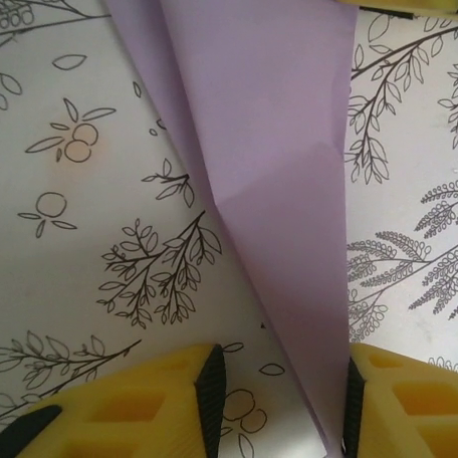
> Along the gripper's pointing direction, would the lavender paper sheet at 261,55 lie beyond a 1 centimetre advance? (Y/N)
Y
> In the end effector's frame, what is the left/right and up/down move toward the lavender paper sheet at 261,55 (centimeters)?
Left 0.5 centimetres and up 6.6 centimetres
